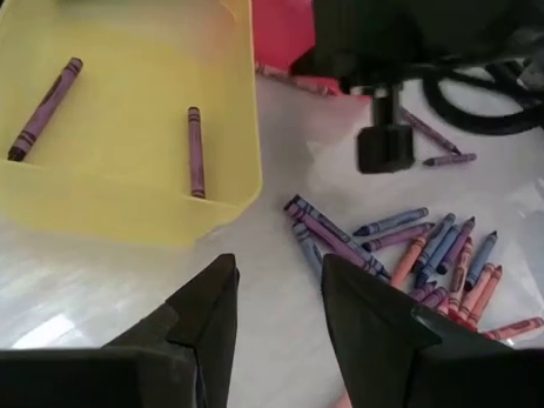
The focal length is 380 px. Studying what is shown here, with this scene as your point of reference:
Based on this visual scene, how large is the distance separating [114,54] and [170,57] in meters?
0.045

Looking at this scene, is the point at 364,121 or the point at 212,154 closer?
the point at 212,154

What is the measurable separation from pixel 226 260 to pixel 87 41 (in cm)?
24.0

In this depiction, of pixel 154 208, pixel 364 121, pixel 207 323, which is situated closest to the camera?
pixel 207 323

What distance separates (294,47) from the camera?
33.1 centimetres

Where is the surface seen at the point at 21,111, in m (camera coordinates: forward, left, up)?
(0.213, 0.147, 0.055)

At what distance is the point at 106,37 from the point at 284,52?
5.79 inches

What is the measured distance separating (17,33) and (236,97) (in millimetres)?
127

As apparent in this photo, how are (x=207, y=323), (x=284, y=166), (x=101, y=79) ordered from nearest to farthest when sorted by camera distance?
(x=207, y=323) < (x=101, y=79) < (x=284, y=166)

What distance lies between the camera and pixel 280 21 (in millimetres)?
309

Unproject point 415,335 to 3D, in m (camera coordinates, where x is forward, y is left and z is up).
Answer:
(0.063, -0.023, -0.021)

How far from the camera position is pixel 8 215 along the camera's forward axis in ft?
0.583

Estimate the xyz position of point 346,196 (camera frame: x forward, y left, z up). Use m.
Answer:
(0.319, -0.060, 0.006)

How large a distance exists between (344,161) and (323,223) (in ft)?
0.290

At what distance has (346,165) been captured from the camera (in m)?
0.341

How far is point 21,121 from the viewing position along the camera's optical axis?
0.689ft

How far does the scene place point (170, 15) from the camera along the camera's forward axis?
0.289 meters

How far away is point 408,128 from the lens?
0.267m

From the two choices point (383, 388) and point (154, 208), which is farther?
point (154, 208)

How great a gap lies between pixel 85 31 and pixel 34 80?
6.2 centimetres

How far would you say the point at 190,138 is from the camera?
259 mm

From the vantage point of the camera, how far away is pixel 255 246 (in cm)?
24.9
